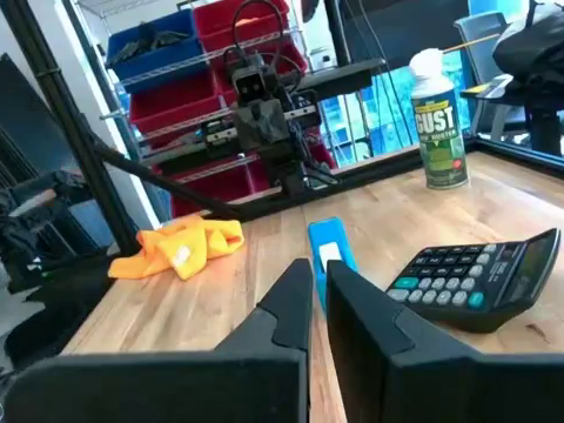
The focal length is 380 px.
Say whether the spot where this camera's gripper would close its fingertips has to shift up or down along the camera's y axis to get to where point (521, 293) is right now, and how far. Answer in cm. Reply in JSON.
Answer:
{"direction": "down", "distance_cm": 4.4}

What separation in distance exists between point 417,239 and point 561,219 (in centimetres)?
16.3

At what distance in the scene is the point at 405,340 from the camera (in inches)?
2.46

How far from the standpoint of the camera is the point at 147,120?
269.1 centimetres

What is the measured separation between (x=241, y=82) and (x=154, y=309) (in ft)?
1.189

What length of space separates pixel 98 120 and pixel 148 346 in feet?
9.798

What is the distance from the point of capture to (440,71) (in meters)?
0.583

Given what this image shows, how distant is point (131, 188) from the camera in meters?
3.072

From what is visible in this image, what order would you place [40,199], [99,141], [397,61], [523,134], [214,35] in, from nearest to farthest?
[99,141] → [40,199] → [523,134] → [214,35] → [397,61]

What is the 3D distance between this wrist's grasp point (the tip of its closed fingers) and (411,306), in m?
0.268

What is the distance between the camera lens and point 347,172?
32.48 inches

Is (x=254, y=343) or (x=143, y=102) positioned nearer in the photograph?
(x=254, y=343)

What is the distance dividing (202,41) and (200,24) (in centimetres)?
11.1

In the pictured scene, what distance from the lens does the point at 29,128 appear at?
271.1 centimetres

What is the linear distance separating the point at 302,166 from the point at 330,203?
10.7 centimetres

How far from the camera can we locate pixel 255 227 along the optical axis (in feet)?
2.418

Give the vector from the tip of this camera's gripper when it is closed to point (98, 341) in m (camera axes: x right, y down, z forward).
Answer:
(-0.258, 0.155, 0.402)

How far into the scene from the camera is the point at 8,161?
252.7 cm

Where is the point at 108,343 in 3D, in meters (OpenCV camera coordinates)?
(-0.225, 0.172, 0.495)

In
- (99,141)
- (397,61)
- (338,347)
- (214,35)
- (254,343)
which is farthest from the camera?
(397,61)

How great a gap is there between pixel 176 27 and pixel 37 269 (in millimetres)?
2465

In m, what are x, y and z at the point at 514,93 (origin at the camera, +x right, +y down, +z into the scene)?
(0.746, -0.379, 1.198)

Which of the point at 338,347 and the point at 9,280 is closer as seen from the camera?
the point at 338,347

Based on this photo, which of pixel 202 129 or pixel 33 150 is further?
pixel 33 150

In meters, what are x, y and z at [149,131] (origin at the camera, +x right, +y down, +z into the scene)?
(-0.941, -0.574, 2.727)

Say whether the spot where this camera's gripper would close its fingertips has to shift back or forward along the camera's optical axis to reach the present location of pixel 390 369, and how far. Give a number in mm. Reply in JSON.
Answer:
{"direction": "back", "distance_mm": 55}

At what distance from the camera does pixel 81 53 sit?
2.903m
